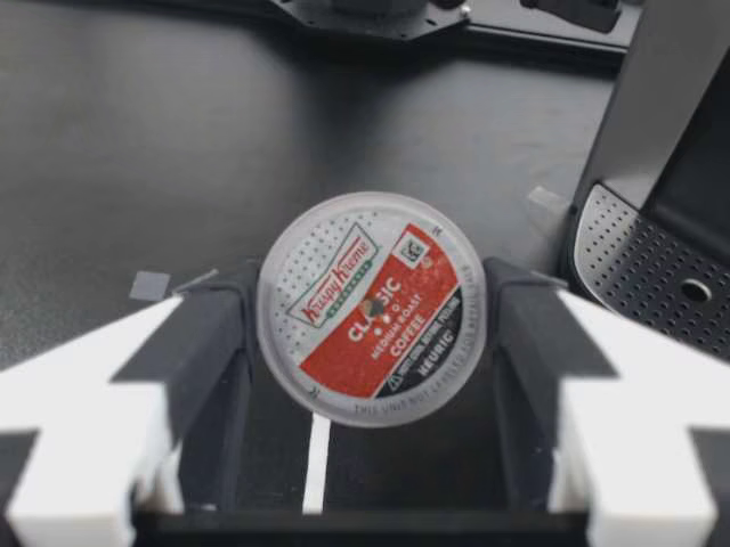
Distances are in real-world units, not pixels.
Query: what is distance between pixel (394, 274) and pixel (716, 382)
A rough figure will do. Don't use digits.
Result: Six centimetres.
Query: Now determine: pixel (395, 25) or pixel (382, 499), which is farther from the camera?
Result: Pixel (395, 25).
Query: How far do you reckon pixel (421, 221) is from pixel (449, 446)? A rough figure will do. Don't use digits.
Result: Twenty-eight centimetres.
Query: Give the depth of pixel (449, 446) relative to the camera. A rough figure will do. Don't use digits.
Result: Thirty-eight centimetres.
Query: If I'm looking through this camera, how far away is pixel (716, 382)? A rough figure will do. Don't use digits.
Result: Seven centimetres.
